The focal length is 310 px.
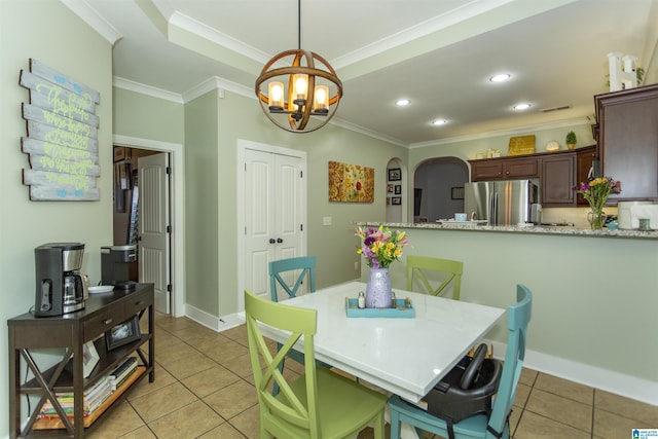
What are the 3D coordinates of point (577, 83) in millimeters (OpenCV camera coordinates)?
(2727, -1491, 3441)

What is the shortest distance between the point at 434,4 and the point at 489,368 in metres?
2.56

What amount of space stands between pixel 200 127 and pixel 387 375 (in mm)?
3348

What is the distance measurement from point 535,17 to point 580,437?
2.71m

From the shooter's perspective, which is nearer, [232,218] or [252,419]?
[252,419]

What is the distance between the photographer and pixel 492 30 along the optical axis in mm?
2381

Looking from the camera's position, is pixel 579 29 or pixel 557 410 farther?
pixel 579 29

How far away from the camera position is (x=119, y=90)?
129 inches

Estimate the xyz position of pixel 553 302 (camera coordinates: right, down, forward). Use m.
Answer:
(1.79, 0.66, 2.50)

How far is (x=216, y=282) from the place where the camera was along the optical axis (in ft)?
11.1

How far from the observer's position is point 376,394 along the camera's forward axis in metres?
1.45

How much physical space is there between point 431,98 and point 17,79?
12.3 ft

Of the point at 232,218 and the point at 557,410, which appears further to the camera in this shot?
the point at 232,218

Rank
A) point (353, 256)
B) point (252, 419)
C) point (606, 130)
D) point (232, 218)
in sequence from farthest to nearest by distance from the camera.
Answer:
1. point (353, 256)
2. point (232, 218)
3. point (606, 130)
4. point (252, 419)

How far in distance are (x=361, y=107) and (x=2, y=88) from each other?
343 cm

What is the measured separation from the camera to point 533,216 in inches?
194

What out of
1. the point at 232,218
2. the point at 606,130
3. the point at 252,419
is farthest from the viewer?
the point at 232,218

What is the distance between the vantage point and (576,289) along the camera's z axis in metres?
2.39

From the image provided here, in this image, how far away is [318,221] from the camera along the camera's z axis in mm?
4520

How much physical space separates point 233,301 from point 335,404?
2398 millimetres

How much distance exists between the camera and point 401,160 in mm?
6344

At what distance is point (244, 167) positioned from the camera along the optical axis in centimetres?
354

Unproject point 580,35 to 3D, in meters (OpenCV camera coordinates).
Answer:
(1.97, -1.44, 2.45)
